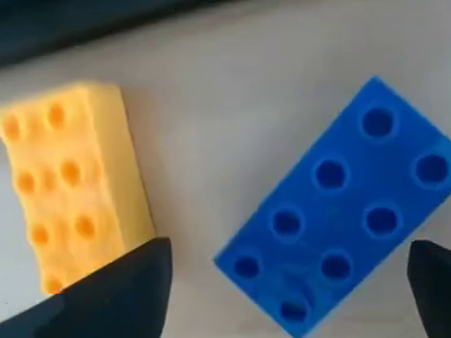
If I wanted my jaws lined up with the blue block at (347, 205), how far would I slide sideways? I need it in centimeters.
right 1.1 cm
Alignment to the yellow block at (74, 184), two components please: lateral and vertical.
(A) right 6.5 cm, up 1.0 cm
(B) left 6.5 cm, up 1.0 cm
B
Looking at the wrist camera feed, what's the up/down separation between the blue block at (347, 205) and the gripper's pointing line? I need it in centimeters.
up 1.4 cm
